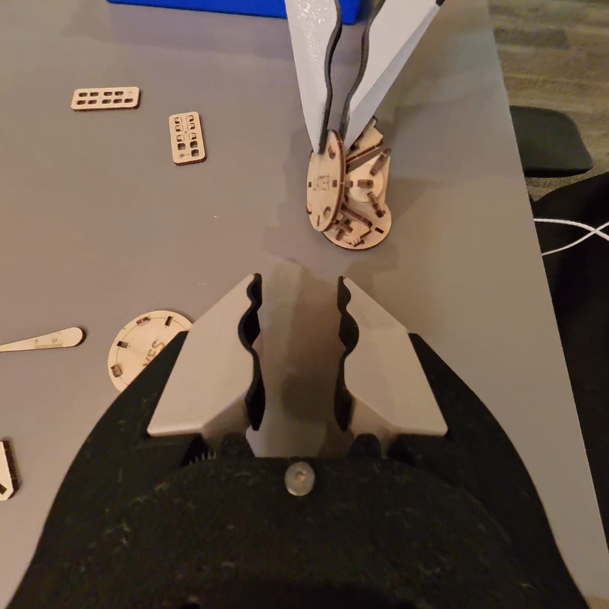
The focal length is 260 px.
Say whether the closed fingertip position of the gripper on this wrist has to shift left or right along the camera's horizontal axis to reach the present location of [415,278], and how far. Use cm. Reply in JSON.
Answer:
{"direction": "right", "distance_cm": 7.6}

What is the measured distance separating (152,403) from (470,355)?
0.561 feet

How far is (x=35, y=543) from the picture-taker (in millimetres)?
124

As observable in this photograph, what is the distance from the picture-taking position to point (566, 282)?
0.611 feet

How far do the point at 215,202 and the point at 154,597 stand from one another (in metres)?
0.20

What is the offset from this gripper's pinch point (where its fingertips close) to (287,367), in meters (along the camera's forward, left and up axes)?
(0.002, 0.010, -0.053)

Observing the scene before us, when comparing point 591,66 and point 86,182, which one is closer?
point 86,182

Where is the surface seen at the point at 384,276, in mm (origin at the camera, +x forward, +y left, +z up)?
(176, -55, 19)

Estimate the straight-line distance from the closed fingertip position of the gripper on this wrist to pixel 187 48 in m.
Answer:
0.28

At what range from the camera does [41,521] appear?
0.13 meters

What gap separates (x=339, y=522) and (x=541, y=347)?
0.19 meters

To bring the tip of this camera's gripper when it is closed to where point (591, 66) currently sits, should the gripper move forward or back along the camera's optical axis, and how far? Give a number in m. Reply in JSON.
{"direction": "forward", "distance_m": 1.222}

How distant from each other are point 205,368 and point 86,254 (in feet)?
0.53

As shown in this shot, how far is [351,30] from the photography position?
26.5cm

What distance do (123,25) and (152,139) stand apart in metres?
0.16

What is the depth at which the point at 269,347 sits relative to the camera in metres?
0.16

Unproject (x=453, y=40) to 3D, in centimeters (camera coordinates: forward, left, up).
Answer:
(26.4, -15.4, 27.3)

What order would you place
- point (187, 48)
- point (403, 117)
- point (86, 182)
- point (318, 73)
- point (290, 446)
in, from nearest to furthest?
1. point (318, 73)
2. point (290, 446)
3. point (86, 182)
4. point (403, 117)
5. point (187, 48)

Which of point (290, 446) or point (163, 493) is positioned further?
point (290, 446)

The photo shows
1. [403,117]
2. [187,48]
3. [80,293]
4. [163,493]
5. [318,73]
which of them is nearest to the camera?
[163,493]

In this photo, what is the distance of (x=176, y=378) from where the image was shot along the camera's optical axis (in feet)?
0.25

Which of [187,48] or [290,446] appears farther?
[187,48]

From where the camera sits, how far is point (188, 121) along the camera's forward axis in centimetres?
21.4

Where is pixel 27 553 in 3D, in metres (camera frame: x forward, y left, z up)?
(0.123, 0.133, -0.119)

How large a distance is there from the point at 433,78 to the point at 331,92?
8.17 inches

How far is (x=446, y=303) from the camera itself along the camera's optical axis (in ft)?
0.56

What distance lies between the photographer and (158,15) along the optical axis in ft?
0.87
